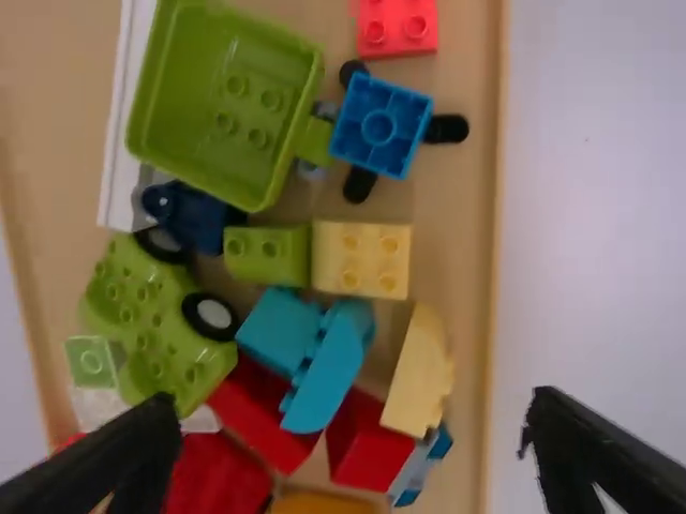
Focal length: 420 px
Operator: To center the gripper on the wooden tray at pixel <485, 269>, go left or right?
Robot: Right.
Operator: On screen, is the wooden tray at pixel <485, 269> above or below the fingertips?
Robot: Above.
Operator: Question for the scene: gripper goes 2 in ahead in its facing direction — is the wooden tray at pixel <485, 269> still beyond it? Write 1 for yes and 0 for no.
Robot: 1
